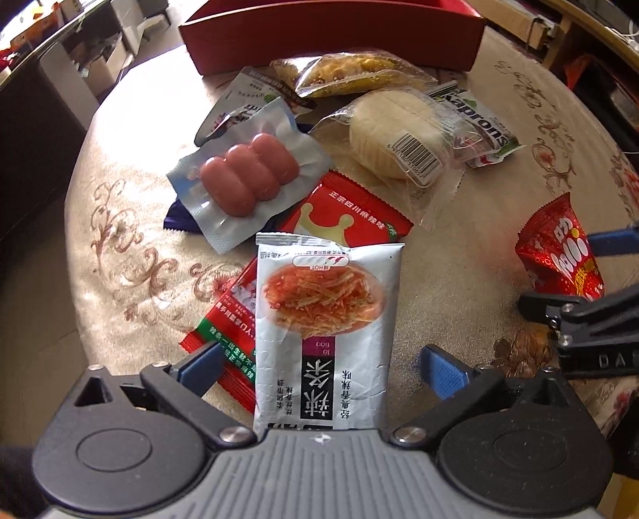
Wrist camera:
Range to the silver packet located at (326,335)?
121 millimeters

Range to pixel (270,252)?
129 millimeters

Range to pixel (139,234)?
177 millimeters

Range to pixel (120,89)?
257 millimeters

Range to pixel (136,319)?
158 millimeters

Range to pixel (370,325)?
121 millimeters

